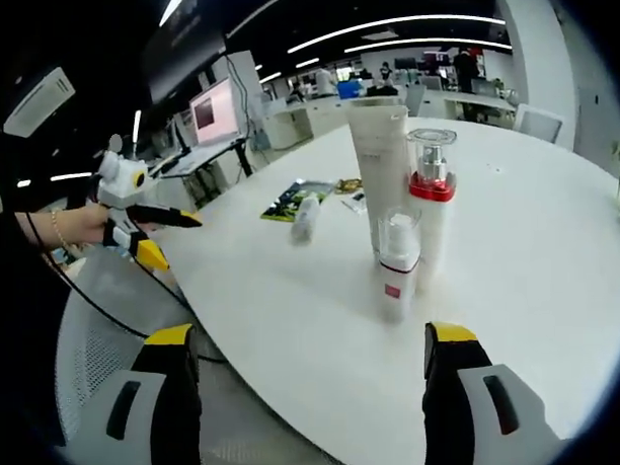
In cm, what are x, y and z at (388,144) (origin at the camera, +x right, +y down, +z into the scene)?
(6.4, -7.2, 15.7)

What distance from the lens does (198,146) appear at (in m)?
0.865

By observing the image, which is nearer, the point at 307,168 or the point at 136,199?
the point at 136,199

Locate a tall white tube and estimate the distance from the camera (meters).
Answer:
(382,166), 0.173 meters

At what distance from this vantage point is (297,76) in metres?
4.367

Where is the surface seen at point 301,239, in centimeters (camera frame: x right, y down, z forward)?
(-1.4, 1.2, 35.2)

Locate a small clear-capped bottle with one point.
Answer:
[398,265]

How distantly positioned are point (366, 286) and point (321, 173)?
37.6 cm

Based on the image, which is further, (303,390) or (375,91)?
(375,91)

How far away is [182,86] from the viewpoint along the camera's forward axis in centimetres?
59.4

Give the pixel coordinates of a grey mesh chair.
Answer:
[101, 324]

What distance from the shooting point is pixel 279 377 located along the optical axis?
181 mm

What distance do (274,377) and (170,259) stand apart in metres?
0.387

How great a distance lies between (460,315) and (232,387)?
0.263 metres

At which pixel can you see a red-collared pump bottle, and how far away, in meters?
(433, 207), 0.148 meters

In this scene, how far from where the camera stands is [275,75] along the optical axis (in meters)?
4.294

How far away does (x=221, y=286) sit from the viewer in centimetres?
31.3

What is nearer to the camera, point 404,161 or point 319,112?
point 404,161

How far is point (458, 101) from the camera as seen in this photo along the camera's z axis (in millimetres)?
1521

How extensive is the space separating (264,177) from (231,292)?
438mm

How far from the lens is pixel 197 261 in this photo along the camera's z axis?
0.387 metres
